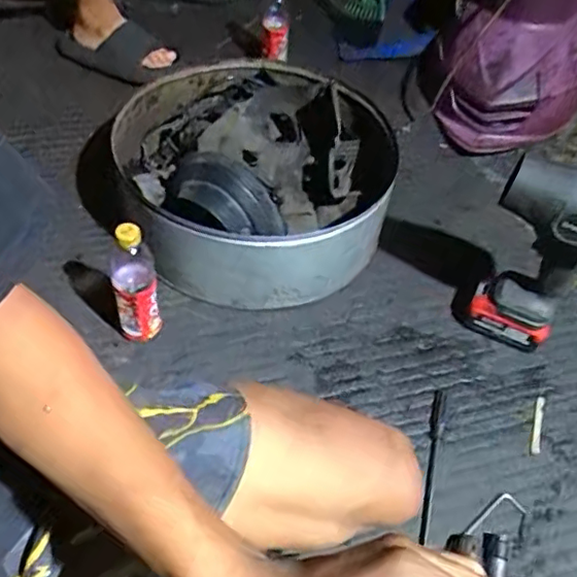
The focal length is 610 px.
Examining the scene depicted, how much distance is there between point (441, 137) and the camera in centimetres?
124.3

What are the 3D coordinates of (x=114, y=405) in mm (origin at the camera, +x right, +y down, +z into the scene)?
(-99, 67, 345)

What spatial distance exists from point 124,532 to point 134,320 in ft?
1.673

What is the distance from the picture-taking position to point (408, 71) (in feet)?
4.090

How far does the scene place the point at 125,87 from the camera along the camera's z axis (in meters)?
1.253

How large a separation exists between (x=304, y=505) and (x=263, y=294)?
405 mm

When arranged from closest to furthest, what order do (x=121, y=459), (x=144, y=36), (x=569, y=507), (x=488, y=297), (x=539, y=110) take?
(x=121, y=459), (x=569, y=507), (x=488, y=297), (x=539, y=110), (x=144, y=36)

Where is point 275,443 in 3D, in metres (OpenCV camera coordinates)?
(-0.011, 0.136, 0.531)

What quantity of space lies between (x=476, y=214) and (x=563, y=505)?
18.70 inches

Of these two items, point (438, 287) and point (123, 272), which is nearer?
point (123, 272)

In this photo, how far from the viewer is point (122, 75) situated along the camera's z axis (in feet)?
4.127

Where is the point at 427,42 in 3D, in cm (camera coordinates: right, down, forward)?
(28.1, -49.7, 122.9)

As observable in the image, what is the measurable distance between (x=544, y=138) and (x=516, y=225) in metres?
0.247

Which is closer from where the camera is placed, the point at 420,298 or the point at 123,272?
the point at 123,272

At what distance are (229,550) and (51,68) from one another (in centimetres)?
121.5

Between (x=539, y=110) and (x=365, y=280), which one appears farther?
(x=539, y=110)

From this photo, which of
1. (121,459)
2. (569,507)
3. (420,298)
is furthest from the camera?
(420,298)

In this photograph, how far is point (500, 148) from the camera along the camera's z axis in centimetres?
115.4

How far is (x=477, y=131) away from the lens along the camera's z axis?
3.825ft

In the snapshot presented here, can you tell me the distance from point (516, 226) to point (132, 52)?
0.837 meters

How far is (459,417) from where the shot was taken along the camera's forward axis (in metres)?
0.809

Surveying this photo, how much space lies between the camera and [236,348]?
0.861 m

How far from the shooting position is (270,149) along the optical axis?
94.3 cm
